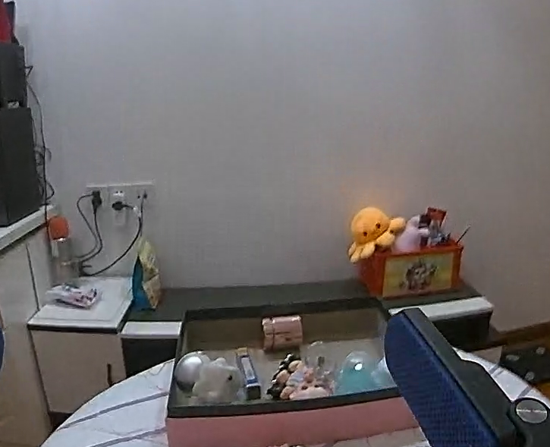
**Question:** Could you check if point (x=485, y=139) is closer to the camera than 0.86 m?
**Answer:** no

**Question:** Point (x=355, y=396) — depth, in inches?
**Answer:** 16.5 in

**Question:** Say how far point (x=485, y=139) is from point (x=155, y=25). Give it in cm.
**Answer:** 123.6 cm

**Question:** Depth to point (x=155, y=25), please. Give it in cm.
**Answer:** 140.7 cm

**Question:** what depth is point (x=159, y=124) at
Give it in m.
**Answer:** 1.480 m

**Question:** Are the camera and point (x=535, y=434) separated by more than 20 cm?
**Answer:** no

